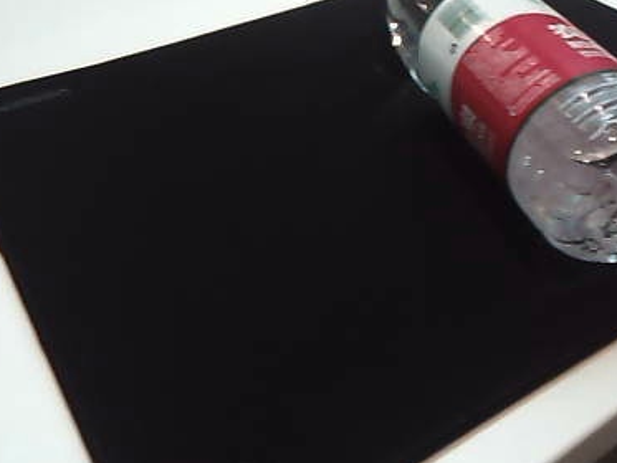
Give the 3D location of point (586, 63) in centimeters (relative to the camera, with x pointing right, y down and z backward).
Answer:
(9.7, -5.9, -25.8)

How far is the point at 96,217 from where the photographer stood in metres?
0.309

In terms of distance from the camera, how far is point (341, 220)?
0.301m

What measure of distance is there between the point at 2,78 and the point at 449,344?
0.938 ft

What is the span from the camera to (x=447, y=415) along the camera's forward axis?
233 mm

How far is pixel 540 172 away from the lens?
10.05 inches

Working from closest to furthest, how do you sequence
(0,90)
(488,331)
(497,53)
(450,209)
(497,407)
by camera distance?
(497,407), (488,331), (497,53), (450,209), (0,90)

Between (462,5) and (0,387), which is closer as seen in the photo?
(0,387)

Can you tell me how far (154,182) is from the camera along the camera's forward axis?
32.5 centimetres

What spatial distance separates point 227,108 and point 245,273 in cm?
11.7

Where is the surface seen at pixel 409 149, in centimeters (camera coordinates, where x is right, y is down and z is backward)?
(4.6, -3.7, -33.7)

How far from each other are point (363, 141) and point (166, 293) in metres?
0.121

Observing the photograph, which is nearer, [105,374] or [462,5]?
[105,374]

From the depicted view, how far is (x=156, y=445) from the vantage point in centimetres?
23.0

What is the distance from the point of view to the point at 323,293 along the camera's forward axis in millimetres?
272

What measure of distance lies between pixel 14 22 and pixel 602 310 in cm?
37.4

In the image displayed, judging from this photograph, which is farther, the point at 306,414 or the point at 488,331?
the point at 488,331

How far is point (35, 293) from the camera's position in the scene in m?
0.280

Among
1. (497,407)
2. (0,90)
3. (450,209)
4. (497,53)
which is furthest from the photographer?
(0,90)

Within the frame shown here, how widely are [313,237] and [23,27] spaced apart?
0.261m

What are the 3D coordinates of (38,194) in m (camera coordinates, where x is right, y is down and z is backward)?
(-0.114, -0.016, -0.322)

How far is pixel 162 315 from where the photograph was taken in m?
0.268

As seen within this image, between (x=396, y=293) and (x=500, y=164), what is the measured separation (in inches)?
2.42
